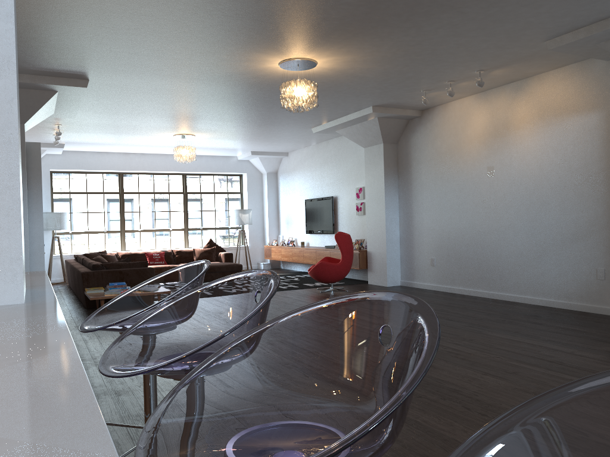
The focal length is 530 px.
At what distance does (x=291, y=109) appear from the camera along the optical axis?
6023mm

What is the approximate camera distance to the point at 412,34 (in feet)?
17.1

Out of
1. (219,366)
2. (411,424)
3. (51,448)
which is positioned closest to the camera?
(51,448)

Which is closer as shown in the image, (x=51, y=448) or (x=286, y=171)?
(x=51, y=448)

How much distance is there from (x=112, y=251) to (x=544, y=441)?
13.2 metres

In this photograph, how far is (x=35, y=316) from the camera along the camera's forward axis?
180 cm

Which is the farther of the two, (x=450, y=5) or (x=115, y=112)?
(x=115, y=112)

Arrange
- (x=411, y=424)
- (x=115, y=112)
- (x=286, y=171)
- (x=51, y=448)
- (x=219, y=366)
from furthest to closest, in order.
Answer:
(x=286, y=171) > (x=115, y=112) > (x=411, y=424) > (x=219, y=366) > (x=51, y=448)

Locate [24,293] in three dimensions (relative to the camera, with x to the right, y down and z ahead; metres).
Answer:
(-1.16, 0.27, 2.19)

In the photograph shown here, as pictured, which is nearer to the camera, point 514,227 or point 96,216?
point 514,227

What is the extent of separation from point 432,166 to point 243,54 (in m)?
4.15

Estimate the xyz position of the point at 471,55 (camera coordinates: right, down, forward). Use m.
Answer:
(1.86, -1.94, 5.92)

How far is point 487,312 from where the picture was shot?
6.47m

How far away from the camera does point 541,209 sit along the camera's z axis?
269 inches

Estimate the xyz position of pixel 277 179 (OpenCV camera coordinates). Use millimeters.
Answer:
(-721, -1307, 14054)

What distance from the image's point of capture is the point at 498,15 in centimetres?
478

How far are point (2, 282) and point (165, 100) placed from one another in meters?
5.91

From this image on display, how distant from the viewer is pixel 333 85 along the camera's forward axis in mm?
7065

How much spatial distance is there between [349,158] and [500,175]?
397 centimetres

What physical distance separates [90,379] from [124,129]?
21.5ft

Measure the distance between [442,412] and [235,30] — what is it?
376cm

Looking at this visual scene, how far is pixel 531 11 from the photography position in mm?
4720

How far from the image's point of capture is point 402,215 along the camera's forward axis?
9.38 metres
